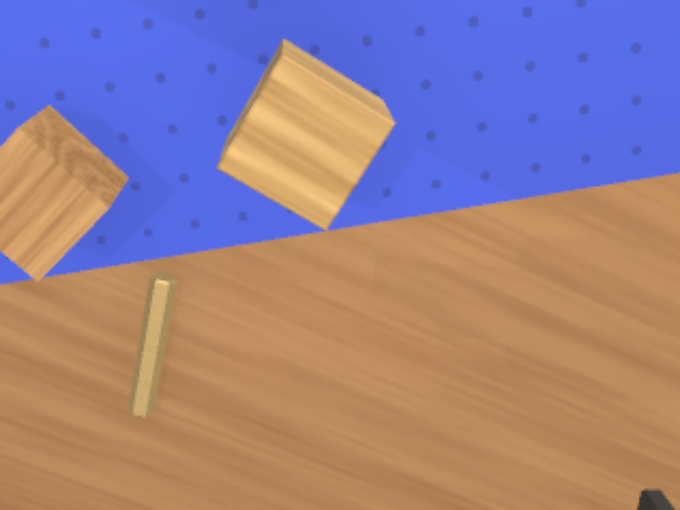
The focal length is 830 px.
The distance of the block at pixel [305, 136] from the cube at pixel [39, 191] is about three inches.
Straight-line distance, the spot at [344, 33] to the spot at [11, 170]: four inches.
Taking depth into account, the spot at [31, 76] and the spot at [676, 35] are seven inches apart.
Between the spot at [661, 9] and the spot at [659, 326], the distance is four inches.
